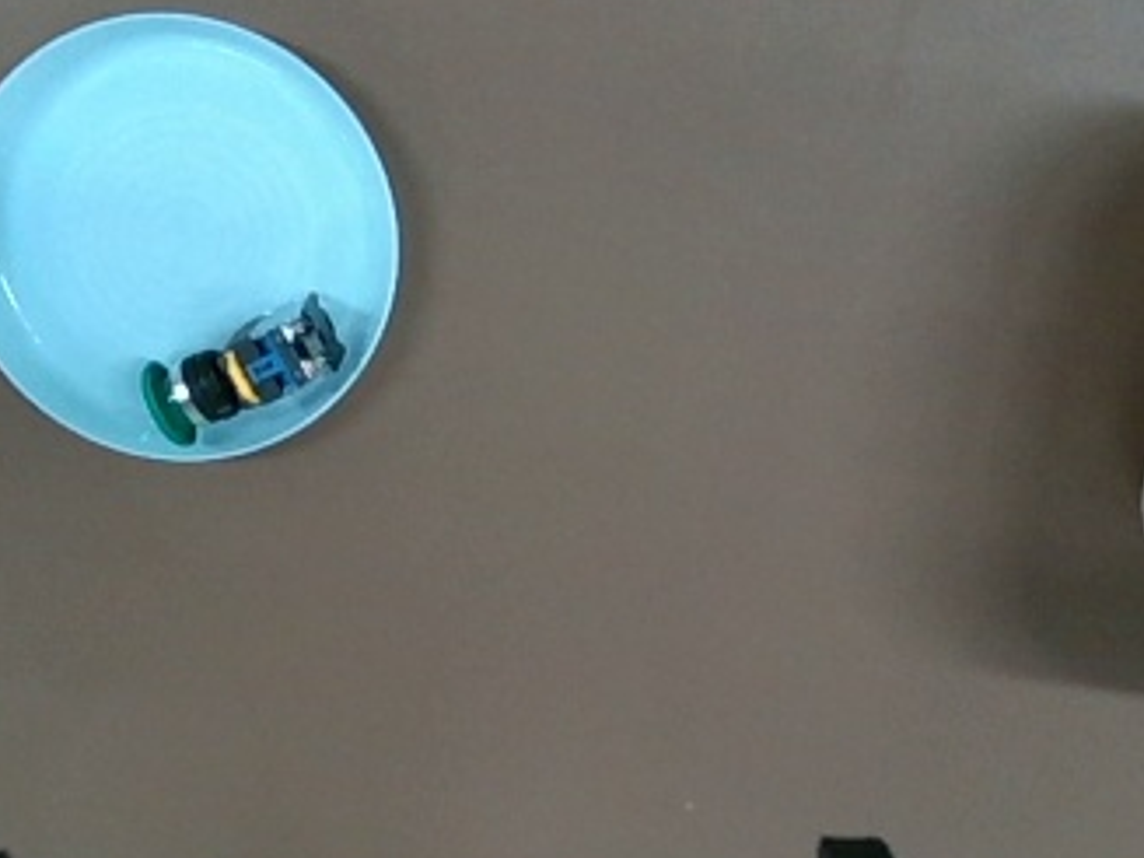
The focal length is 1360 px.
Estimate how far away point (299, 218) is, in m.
0.57
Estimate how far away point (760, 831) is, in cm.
63.0
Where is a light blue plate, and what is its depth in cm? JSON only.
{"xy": [162, 176], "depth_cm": 56.7}
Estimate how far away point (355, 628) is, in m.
0.61
